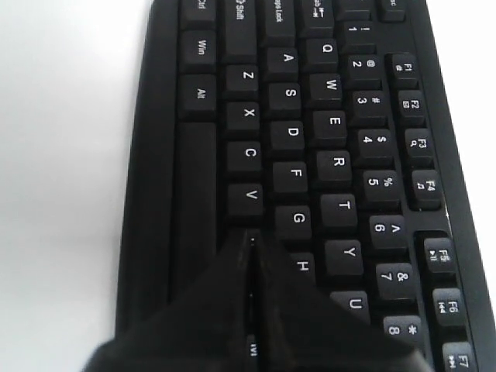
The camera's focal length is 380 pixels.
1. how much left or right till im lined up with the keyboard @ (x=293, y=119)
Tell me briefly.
Approximately 0.020 m right.
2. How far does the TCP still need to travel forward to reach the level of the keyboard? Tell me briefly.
0.067 m or so.
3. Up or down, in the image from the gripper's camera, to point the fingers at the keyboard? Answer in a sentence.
Move the hand up.
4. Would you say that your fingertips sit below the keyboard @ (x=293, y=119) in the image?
Yes.
